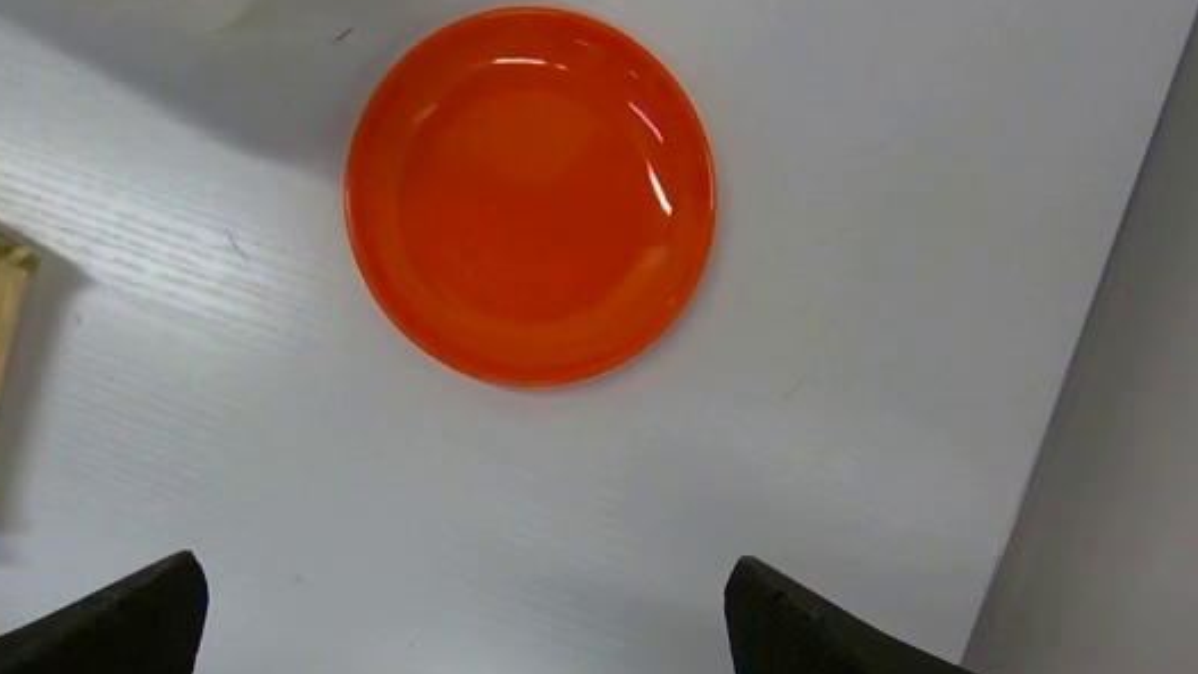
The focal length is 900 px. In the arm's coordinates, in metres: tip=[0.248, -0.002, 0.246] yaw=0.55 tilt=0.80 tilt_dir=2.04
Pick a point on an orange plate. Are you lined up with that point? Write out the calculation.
Orange plate: at (531, 181)
Where the gripper would land if lowered straight down: (442, 464)
Offset right in the picture ≈ 0.037 m
Offset up in the picture ≈ 0.117 m
Picture right, in the arm's axes = (cos(yaw), sin(yaw)) = (cos(0.55), sin(0.55)) = (0.853, 0.523)
Picture up, in the arm's axes = (-sin(yaw), cos(yaw)) = (-0.523, 0.853)
Move = offset right × picture right + offset up × picture up = 0.037 × (0.853, 0.523) + 0.117 × (-0.523, 0.853) = (-0.030, 0.119) m
Goal = tip + move = (0.248, -0.002) + (-0.030, 0.119) = (0.218, 0.117) m
Distance to move = √((-0.030)² + 0.119²) = 0.123 m
Lined up (within 0.02 m)? 0.123 ≥ 0.02, so no
